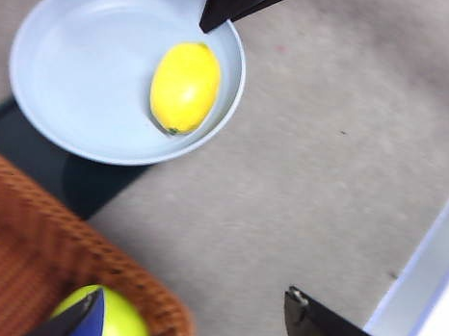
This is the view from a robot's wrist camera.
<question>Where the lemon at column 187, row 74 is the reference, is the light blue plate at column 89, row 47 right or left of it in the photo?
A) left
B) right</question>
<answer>A</answer>
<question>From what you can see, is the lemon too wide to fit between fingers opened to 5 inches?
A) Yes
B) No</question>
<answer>B</answer>
